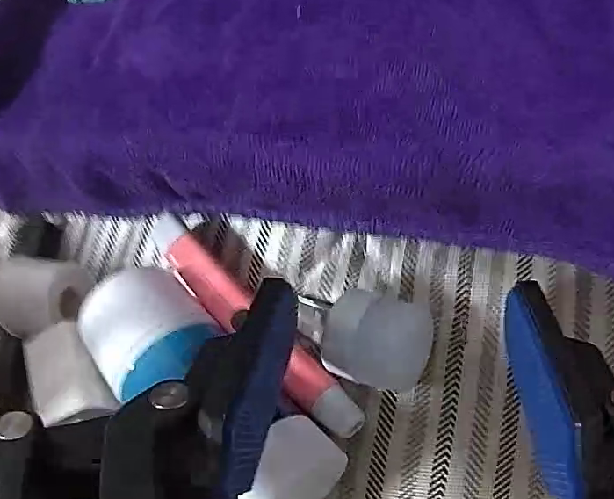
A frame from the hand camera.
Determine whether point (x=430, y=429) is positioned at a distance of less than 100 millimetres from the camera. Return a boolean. False
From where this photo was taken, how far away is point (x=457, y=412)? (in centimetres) Around 13.1 centimetres.
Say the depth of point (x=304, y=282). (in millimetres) Around 160 millimetres.
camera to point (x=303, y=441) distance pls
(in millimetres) Around 116 millimetres.
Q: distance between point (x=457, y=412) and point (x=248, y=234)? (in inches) Around 3.3 inches.
